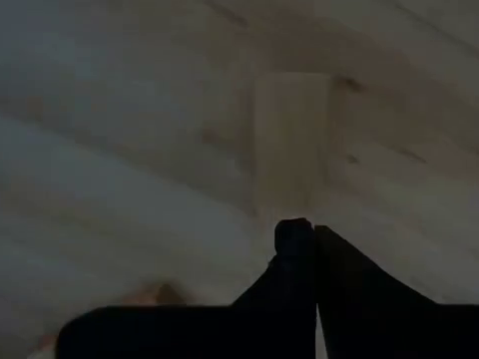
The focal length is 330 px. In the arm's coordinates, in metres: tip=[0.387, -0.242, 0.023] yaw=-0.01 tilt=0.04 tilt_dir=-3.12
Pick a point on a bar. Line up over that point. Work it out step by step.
Bar: at (287, 140)
Going straight down, the gripper lands at: (312, 198)
Error right in the picture ≈ -0.011 m
Error up in the picture ≈ 0.025 m
Picture right, in the arm's axes = (cos(yaw), sin(yaw)) = (cos(-0.01), sin(-0.01)) = (1.000, -0.010)
Picture up, in the arm's axes = (-sin(yaw), cos(yaw)) = (0.010, 1.000)
Move = error right × picture right + error up × picture up = -0.011 × (1.000, -0.010) + 0.025 × (0.010, 1.000) = (-0.011, 0.025) m
New position = tip + move = (0.387, -0.242) + (-0.011, 0.025) = (0.376, -0.217) m
Length of the move = √((-0.011)² + 0.025²) = 0.027 m
Lined up to begin with (within 0.02 m)? 0.027 ≥ 0.02, so no
